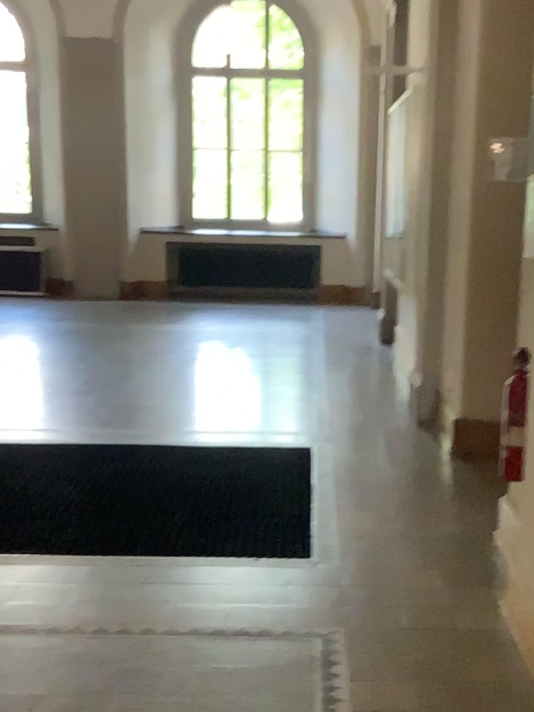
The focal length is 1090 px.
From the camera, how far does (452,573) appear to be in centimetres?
420

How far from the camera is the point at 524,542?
3.30 metres

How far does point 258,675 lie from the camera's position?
130 inches

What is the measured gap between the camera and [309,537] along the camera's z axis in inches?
181

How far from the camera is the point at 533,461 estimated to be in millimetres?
3172

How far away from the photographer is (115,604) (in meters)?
3.87
